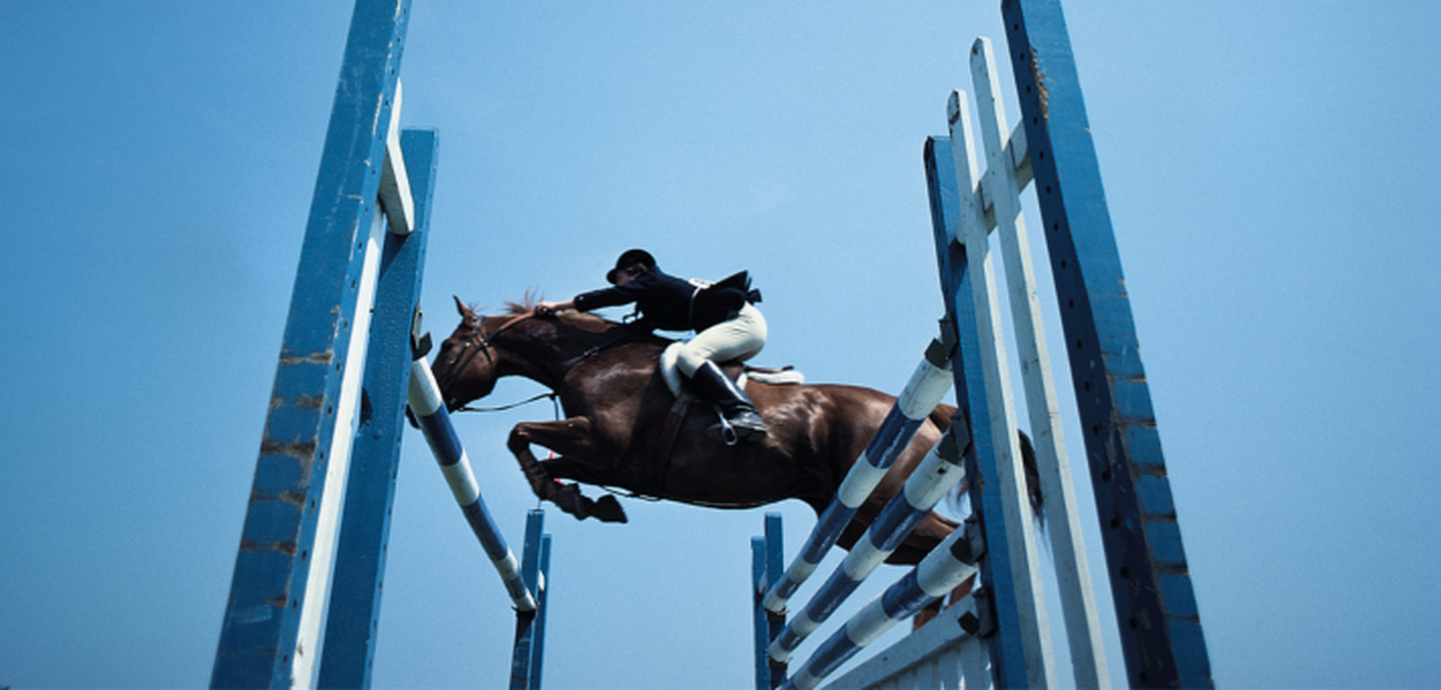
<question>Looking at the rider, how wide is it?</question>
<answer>0.49 meters</answer>
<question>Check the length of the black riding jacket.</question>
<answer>0.73 meters</answer>
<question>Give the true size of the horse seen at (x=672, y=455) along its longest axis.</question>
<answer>2.42 meters</answer>
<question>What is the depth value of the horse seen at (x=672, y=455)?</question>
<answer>4.11 meters</answer>
